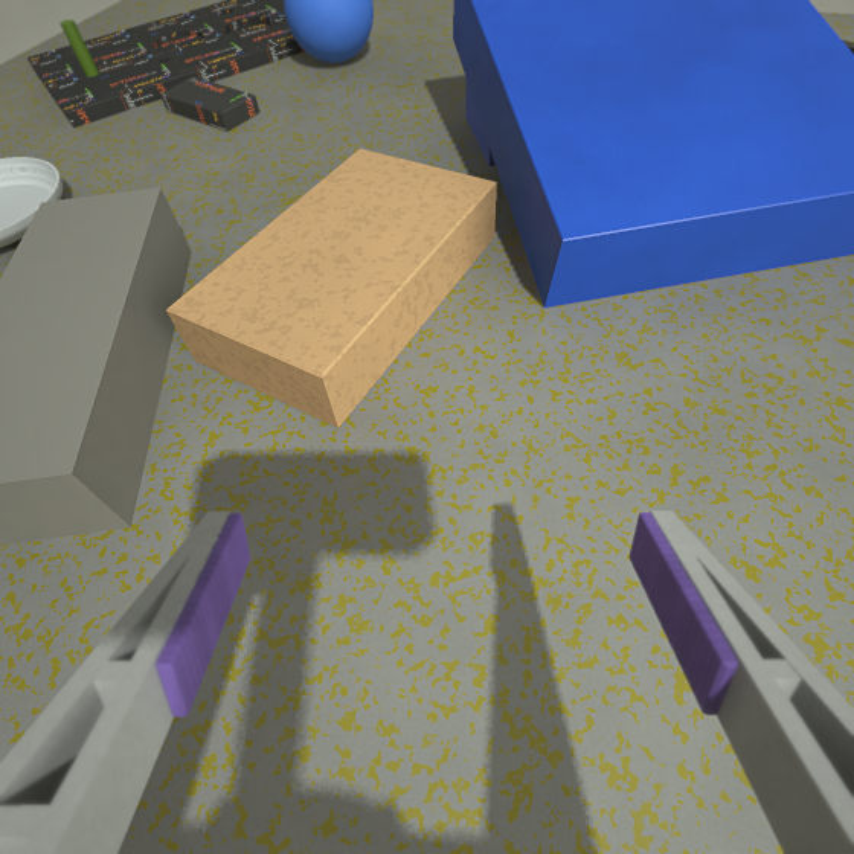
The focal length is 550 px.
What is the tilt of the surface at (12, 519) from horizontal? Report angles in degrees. 90
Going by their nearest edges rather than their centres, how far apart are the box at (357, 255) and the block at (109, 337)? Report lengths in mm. 12
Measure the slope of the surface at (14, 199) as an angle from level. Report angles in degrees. 0
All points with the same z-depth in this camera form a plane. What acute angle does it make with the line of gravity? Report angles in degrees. 53
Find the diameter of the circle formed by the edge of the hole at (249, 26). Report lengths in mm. 38
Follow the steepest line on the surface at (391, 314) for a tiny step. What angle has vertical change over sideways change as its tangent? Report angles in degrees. 89
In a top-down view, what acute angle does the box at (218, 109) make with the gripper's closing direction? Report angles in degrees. 36
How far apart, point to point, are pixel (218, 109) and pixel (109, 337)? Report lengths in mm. 212
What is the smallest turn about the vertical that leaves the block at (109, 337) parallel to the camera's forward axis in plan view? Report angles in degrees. 2
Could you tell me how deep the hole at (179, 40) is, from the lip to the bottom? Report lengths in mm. 3
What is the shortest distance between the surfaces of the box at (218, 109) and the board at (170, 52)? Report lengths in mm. 12
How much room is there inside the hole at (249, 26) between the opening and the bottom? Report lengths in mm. 5
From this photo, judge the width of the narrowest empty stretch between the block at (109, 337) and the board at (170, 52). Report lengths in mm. 152
